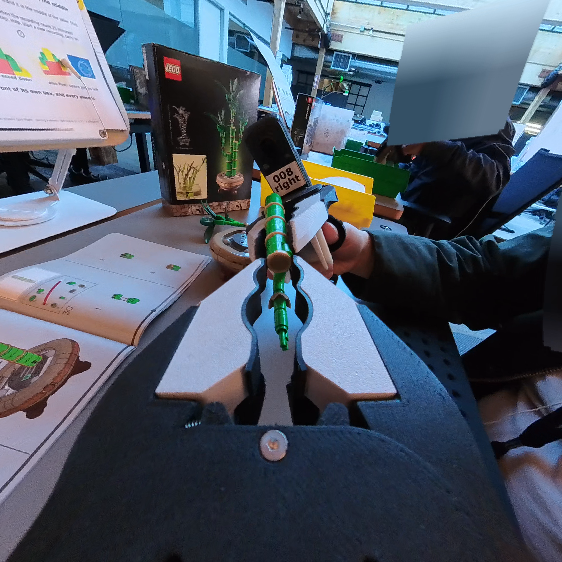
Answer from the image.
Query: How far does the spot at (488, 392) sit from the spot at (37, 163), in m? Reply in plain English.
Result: As the crow flies, the spot at (37, 163) to the spot at (488, 392) is 3.192 meters.
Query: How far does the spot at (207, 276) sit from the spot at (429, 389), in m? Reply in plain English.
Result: As the crow flies, the spot at (429, 389) to the spot at (207, 276) is 0.335 meters.
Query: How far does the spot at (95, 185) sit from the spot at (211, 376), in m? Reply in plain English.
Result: As the crow flies, the spot at (211, 376) to the spot at (95, 185) is 0.675 meters.
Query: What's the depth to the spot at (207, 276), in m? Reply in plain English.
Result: As far as I can tell, the spot at (207, 276) is 0.360 meters from the camera.
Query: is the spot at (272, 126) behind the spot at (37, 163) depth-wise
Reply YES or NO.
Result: NO
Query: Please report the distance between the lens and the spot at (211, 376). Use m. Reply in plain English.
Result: Along the camera's viewing axis, the spot at (211, 376) is 0.068 meters out.
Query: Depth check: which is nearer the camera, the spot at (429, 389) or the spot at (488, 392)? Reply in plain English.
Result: Depth-wise, of the spot at (429, 389) and the spot at (488, 392), the nearer is the spot at (429, 389).
